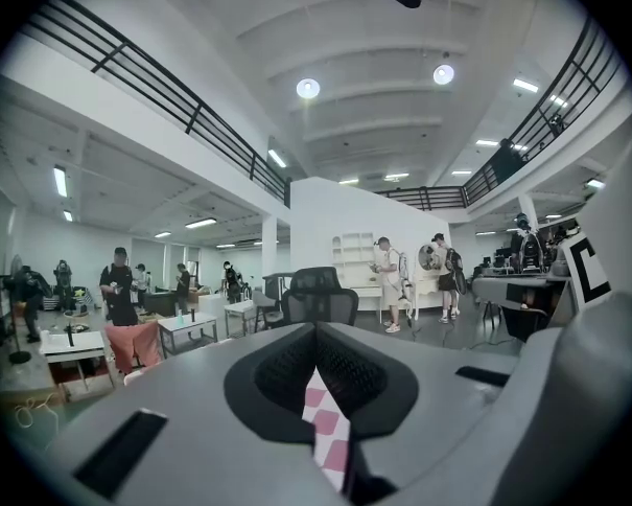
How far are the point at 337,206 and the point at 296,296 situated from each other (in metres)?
3.42

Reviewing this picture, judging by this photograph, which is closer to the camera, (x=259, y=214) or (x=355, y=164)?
(x=259, y=214)

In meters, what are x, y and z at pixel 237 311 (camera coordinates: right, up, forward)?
(-1.383, -1.043, 2.574)

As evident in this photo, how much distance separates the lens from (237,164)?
9.159 ft

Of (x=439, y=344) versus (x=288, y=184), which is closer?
(x=439, y=344)

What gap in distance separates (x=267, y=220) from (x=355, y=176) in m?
6.94

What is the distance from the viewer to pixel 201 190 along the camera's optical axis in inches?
89.30

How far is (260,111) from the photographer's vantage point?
3.08 metres

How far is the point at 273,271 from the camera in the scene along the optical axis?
11.529ft

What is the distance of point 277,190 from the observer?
14.067 feet

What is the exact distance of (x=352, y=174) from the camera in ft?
26.89

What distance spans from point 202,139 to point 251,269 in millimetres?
5981

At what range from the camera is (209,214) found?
11.988 feet

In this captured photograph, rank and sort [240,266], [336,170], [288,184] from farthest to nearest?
[336,170] > [240,266] > [288,184]

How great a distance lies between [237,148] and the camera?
2719mm

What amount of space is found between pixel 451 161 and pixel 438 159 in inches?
27.69

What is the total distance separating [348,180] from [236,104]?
735.0 centimetres

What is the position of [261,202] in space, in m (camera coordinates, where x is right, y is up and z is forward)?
(-1.155, 1.073, 3.163)

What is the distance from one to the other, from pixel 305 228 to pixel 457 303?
400.0cm

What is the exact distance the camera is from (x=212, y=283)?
269.90 inches

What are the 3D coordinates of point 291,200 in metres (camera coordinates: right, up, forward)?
(-0.702, 1.542, 4.441)

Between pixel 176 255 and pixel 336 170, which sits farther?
pixel 336 170

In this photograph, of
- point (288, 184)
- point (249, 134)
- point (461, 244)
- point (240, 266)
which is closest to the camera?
point (249, 134)
